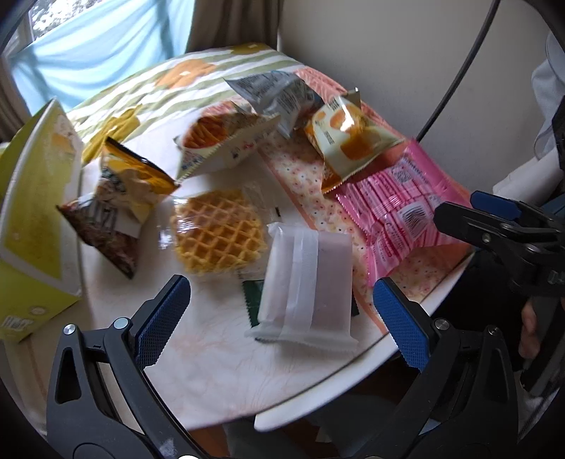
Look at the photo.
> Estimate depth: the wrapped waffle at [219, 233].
186 millimetres
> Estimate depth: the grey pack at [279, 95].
226 millimetres
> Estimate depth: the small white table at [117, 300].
155 millimetres
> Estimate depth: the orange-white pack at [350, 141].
209 millimetres
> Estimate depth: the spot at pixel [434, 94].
477 millimetres
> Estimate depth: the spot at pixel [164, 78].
742 millimetres
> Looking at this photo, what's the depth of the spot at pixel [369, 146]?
206 millimetres
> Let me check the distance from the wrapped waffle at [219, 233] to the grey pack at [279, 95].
170 millimetres
